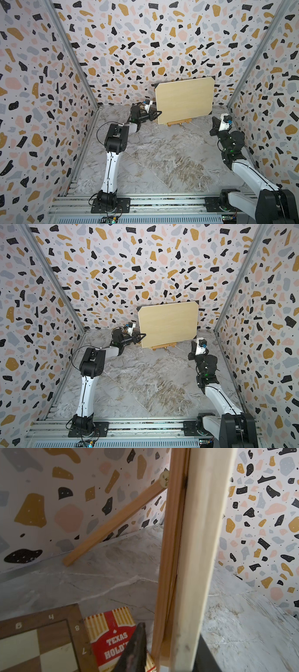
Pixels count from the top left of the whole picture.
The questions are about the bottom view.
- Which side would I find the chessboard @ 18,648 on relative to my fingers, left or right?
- left
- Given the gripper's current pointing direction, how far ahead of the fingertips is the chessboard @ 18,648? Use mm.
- about 16 mm
